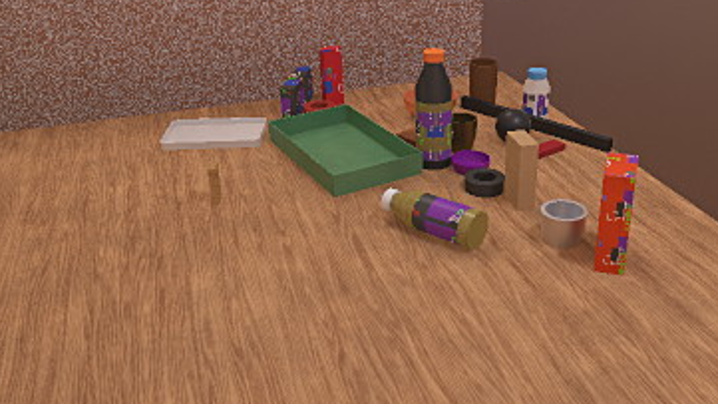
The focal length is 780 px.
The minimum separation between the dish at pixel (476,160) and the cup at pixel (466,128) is 24 mm.
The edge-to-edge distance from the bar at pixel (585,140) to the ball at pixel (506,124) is 37 mm.
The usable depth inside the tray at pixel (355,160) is 32 mm.
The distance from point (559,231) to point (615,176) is 120 mm.
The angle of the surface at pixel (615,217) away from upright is 0°.
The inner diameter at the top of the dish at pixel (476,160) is 56 mm.
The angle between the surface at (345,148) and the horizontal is 0°.
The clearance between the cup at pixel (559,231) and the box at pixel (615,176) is 16 mm.
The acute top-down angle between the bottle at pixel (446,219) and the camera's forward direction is 48°.
